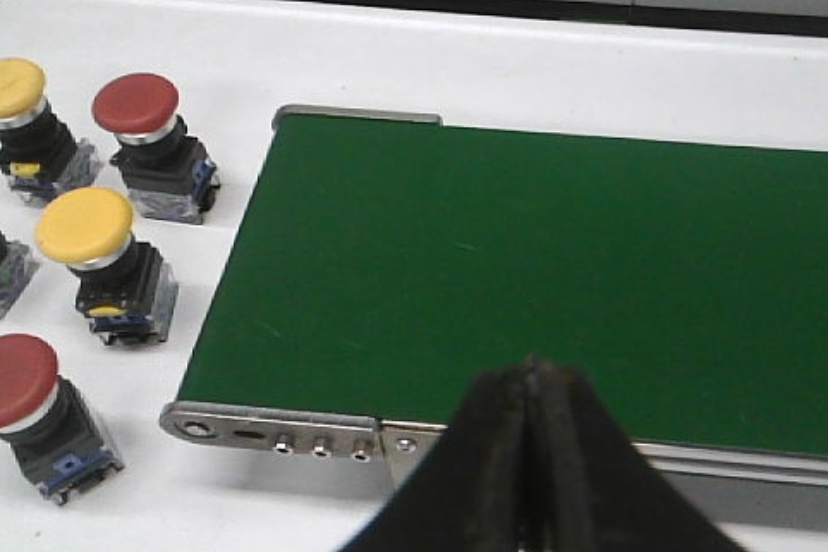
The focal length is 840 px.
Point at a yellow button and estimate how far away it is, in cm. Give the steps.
Pixel: (85, 226)
Edges: (38, 225), (131, 225)
Size in the image = 131 - 38 = 93 px
Actual size ≈ 3.7 cm
Depth = focal length * actual size / size in the image = 840 * 3.7 / 93 = 33.4 cm
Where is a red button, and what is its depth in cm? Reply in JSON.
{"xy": [12, 368], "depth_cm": 31.0}
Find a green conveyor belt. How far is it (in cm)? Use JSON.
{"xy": [756, 300], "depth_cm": 34.0}
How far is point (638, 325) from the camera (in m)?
0.332
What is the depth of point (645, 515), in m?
0.074
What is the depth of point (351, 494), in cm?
36.0
